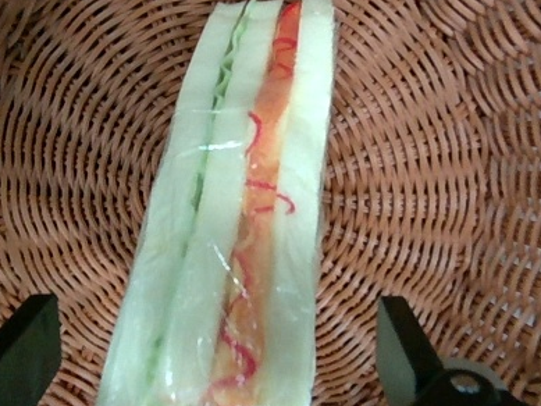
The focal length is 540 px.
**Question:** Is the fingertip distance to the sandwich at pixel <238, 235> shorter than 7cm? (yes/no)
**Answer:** Yes

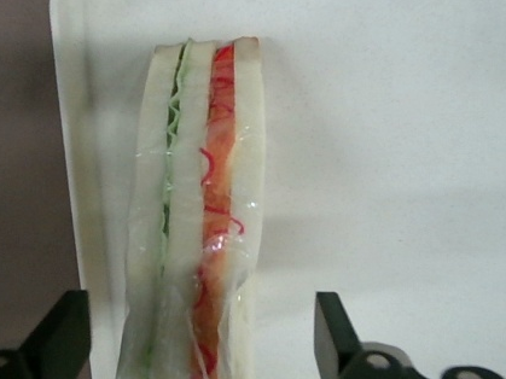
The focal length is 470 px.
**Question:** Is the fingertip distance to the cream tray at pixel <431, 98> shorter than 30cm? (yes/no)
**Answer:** Yes

